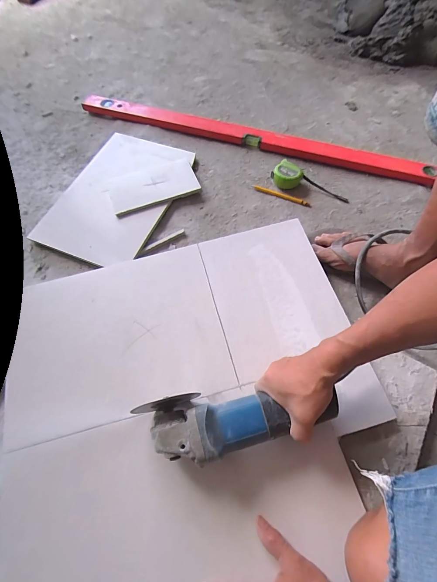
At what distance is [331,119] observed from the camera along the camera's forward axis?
0.769m

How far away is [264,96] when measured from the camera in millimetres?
817

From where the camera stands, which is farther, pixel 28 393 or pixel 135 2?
pixel 135 2

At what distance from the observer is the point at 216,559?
15.14 inches

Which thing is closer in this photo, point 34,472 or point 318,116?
point 34,472

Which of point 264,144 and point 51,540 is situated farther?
point 264,144

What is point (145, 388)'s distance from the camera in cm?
47.3

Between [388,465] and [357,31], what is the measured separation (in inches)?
48.55

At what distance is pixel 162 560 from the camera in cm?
38.6

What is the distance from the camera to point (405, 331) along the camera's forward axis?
12.22 inches

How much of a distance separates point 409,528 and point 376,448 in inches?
5.75

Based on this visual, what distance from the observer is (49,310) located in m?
0.528

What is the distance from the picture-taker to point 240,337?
1.620 ft

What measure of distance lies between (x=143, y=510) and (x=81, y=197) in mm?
630

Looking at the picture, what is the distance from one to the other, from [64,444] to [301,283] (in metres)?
0.470

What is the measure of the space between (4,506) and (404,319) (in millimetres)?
587

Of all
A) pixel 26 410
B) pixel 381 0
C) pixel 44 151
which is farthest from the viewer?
pixel 381 0

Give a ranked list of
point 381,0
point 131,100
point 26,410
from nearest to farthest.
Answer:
point 26,410 < point 131,100 < point 381,0

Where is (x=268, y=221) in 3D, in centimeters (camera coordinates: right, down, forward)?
(11.3, -15.5, 64.4)

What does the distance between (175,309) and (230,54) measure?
0.901 m

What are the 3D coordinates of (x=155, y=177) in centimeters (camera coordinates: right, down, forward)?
(-14.9, -26.6, 67.4)

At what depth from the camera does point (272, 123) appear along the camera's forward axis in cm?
77.4

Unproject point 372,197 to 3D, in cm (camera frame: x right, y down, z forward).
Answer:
(35.8, -21.7, 66.7)
